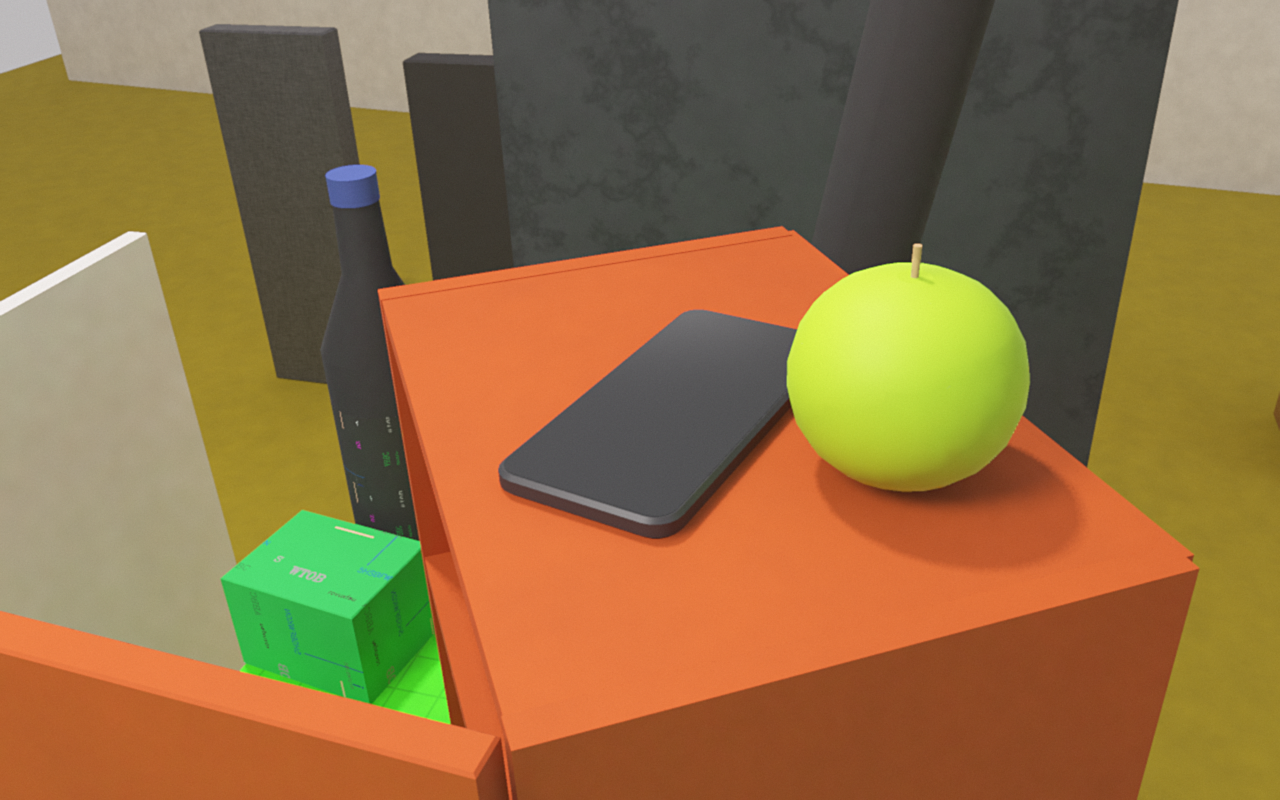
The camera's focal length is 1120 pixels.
In terms of distance to the camera, which is greater: point 339,596 or the phone at 660,426?
Answer: point 339,596
In terms of distance to the camera, which is greater: point 1167,435 or the box at 331,605?
Answer: point 1167,435
In terms of distance to the camera, which is greater: point 1211,116 or point 390,779?
Answer: point 1211,116
In terms of distance to the camera, which is greater: point 343,310 or point 186,39?
Answer: point 186,39
